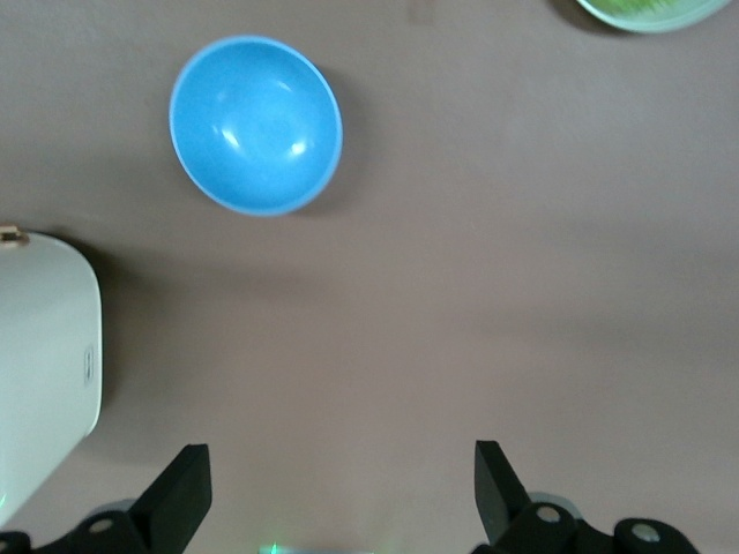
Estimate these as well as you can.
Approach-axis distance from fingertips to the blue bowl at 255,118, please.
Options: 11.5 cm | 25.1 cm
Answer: 25.1 cm
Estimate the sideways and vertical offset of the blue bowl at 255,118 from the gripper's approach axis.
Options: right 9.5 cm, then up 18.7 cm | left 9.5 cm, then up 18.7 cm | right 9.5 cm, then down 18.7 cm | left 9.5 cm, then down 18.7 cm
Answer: left 9.5 cm, then up 18.7 cm
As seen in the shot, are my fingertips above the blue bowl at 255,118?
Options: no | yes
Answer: no
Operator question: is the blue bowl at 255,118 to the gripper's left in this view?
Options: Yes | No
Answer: Yes
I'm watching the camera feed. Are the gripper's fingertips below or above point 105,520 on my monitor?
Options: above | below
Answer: above
